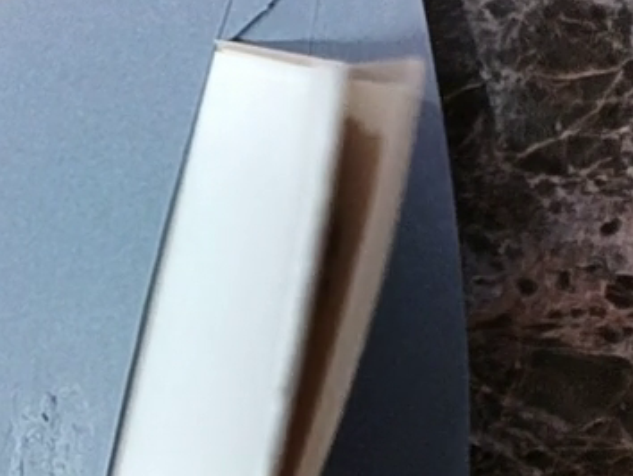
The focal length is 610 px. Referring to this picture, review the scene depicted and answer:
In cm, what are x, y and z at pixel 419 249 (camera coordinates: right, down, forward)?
(1.3, 0.1, 7.8)

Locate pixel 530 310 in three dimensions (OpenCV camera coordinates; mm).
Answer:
(26, 8, 72)

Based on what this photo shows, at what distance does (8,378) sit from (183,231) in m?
0.068

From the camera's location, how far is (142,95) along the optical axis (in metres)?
0.106

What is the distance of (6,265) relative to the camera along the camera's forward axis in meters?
0.129

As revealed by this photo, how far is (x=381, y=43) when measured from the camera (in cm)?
8.1

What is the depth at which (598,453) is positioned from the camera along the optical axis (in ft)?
0.218

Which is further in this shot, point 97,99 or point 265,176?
point 97,99

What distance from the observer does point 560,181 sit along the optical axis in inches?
2.77

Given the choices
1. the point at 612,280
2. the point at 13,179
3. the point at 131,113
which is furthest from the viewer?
the point at 13,179

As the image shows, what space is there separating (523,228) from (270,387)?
0.040 metres

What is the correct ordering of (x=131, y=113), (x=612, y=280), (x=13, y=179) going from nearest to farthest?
1. (x=612, y=280)
2. (x=131, y=113)
3. (x=13, y=179)

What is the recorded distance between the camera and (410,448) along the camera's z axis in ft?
0.254

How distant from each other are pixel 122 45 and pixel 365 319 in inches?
2.75

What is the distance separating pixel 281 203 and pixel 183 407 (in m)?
0.038

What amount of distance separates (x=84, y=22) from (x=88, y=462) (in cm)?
9.1

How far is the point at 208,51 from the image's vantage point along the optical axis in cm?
9.7

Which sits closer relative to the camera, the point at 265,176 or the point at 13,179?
the point at 265,176

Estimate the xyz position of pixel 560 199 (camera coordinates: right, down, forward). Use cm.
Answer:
(3.0, -0.5, 7.0)

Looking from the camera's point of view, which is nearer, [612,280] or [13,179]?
[612,280]

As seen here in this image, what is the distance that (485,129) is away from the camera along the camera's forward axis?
7.6cm

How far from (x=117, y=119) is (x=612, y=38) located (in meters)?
0.084

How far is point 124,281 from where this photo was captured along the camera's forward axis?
106mm
